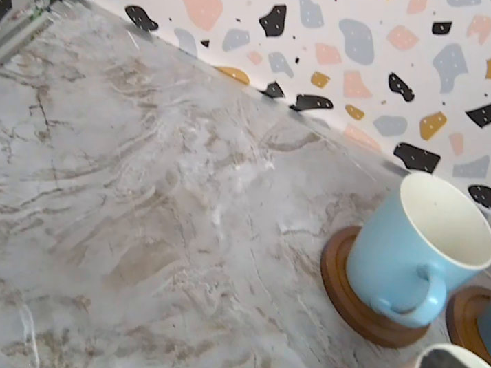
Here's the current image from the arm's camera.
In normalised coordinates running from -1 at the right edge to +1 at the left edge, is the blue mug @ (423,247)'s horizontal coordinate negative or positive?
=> negative
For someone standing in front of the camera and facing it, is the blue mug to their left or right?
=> left
